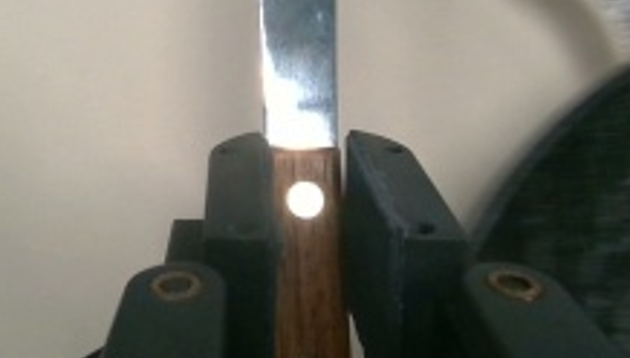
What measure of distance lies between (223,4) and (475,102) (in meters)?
0.070

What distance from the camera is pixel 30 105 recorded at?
158 mm

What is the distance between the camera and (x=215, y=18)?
16.4cm

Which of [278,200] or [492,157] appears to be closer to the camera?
[278,200]

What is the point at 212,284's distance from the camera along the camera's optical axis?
68mm

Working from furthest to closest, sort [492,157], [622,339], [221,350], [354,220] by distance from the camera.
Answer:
[492,157]
[622,339]
[354,220]
[221,350]

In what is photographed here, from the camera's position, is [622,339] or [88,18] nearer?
[622,339]

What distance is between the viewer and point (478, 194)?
0.153 metres

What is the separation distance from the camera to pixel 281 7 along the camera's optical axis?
0.094 meters

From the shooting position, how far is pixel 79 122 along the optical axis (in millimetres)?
157

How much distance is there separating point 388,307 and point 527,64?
0.104m

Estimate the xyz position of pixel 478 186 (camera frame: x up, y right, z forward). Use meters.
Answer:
(-0.002, 0.038, 0.153)

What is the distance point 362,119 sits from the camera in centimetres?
15.8

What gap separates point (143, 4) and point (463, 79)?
87mm

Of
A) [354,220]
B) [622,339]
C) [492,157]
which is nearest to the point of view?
[354,220]

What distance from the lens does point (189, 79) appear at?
0.525 feet

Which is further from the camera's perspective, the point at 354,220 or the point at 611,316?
the point at 611,316

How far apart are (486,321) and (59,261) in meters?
0.115

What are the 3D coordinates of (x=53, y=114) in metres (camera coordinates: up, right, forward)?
(0.017, -0.069, 0.158)

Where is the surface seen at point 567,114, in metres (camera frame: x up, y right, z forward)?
(0.013, 0.051, 0.134)

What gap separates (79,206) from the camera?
152mm

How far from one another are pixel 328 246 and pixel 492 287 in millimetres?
25

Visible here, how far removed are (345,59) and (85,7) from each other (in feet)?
0.238
